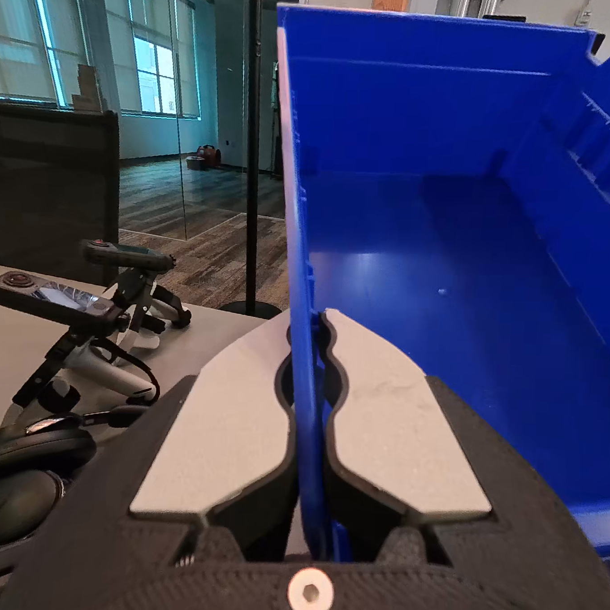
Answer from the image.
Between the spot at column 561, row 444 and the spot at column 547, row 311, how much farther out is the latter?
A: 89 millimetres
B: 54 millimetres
B
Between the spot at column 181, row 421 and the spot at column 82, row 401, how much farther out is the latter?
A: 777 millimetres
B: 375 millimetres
B
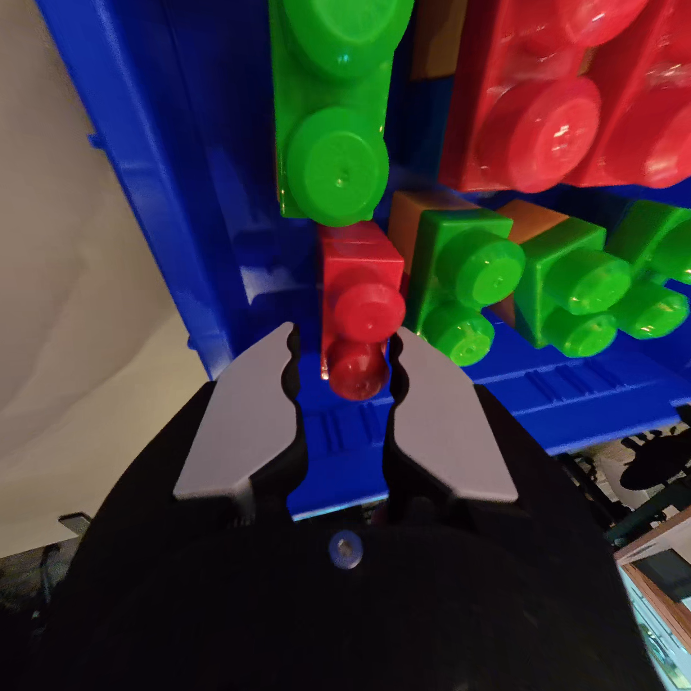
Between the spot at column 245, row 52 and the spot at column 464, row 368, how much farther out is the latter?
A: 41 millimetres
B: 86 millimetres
B
